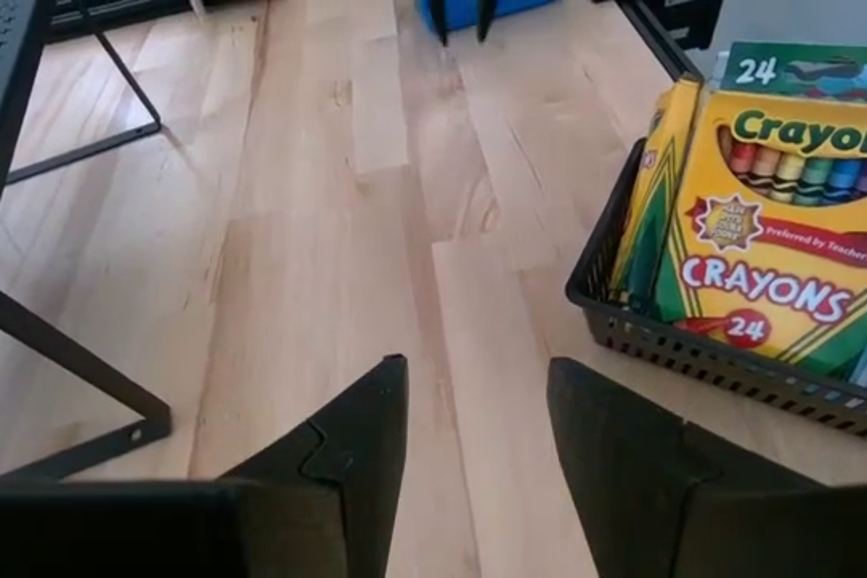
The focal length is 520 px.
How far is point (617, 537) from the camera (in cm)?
7.6
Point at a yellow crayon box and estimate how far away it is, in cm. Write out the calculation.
Location: (813, 183)
Endpoints: (767, 355), (834, 102)
Apparent size = √((834 − 767)² + (355 − 102)²) = 262 px
Physical size ≈ 9.0 cm
Depth = focal length × physical size ÷ apparent size = 520 × 9.0 ÷ 262 = 17.9 cm
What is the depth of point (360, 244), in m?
0.334
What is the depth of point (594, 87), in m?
0.390
